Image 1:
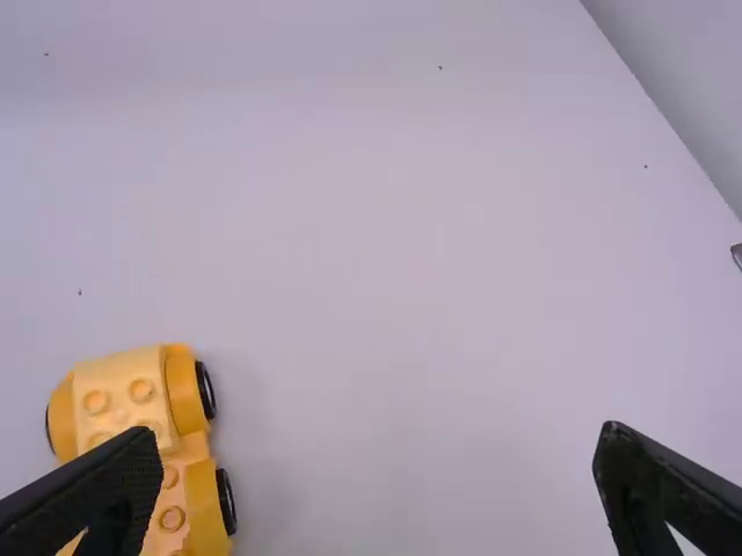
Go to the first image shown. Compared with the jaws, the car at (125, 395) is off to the left.
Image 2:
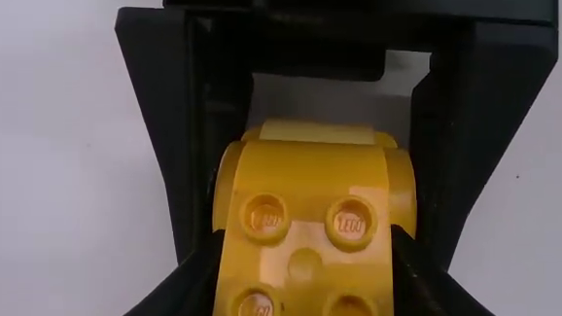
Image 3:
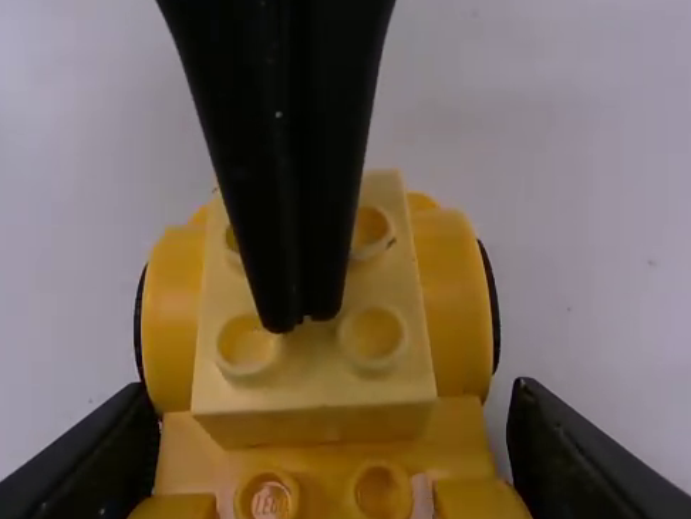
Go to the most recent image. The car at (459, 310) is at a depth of eight centimetres.
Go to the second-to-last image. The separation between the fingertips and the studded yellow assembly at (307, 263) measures two centimetres.
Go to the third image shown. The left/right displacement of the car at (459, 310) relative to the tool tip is two centimetres to the right.
